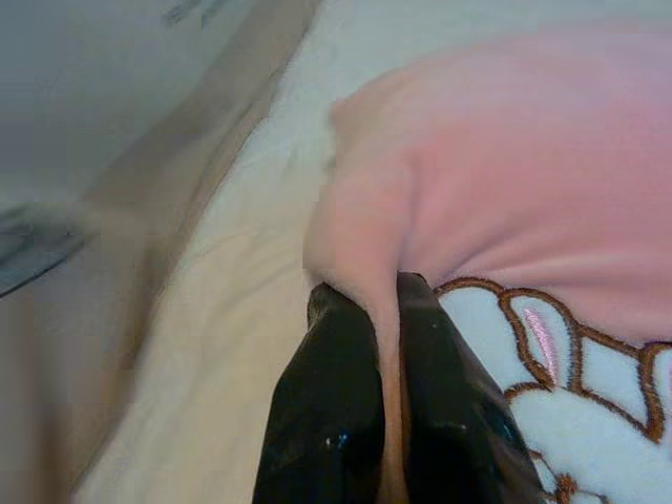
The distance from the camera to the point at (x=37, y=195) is 199mm.
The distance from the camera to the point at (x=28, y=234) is 194mm.
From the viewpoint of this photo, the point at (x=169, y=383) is 243mm away.
